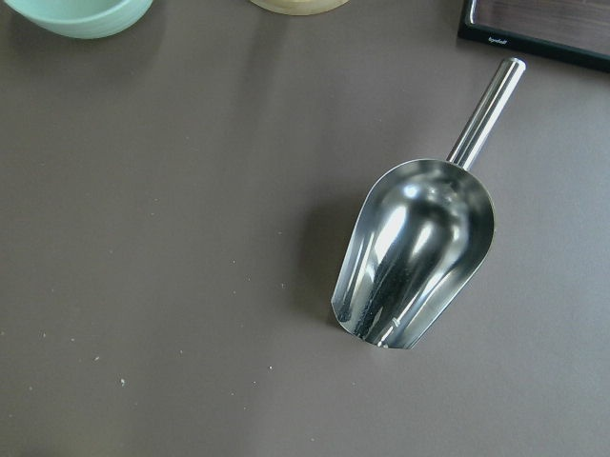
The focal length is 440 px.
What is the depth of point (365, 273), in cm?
33.5
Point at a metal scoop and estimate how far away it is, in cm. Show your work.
Pixel: (422, 233)
Endpoints: (382, 176), (493, 220)
Size in pixels = √((493 − 382)² + (220 − 176)²) = 119 px
Real size ≈ 8.5 cm
Depth = focal length × real size / size in pixels = 440 × 8.5 / 119 = 31.4 cm
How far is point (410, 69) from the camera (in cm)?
38.5
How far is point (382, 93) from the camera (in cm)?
38.1
